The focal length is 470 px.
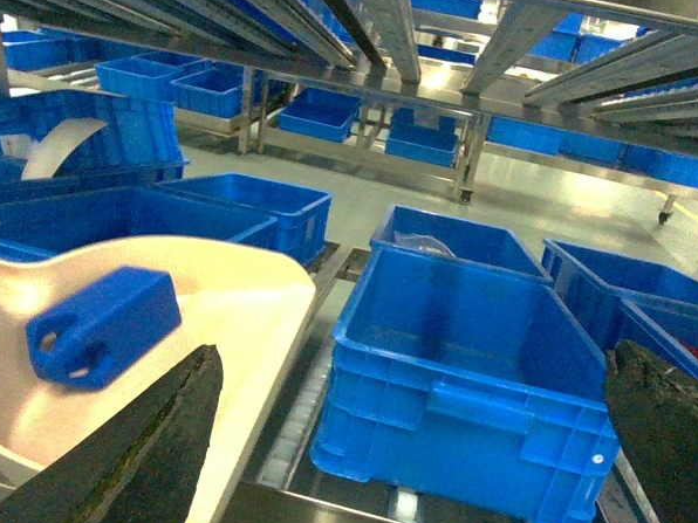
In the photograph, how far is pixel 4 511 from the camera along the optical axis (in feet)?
0.212

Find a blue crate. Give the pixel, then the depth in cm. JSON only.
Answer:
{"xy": [462, 386], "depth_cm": 46.4}

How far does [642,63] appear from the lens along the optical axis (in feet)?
1.763

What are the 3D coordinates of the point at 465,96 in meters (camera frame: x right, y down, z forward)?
(0.284, -0.403, 1.137)

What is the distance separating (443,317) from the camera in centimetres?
90.4

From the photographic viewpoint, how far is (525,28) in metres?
0.509

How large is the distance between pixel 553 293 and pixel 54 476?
85.1 centimetres

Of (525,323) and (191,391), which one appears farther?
(525,323)

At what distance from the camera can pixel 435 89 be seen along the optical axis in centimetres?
109.9

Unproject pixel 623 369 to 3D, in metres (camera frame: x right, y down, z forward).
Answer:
(0.056, 0.022, 0.093)

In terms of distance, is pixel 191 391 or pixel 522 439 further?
pixel 522 439

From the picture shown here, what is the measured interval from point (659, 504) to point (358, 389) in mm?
408

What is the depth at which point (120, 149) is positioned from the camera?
42.99 inches

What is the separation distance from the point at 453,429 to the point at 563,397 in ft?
0.376

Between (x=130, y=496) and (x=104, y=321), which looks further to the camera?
(x=104, y=321)

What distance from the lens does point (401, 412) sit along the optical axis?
48.6 cm

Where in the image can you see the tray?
(217,294)

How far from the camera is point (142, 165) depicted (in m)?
1.149

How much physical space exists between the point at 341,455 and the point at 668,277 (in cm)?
105.2
